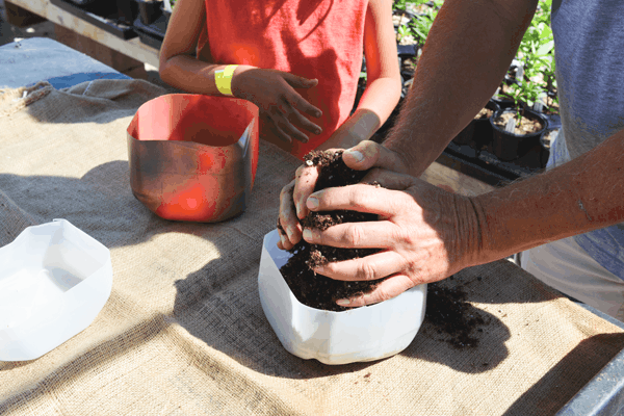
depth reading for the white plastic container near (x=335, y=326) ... 64.4cm
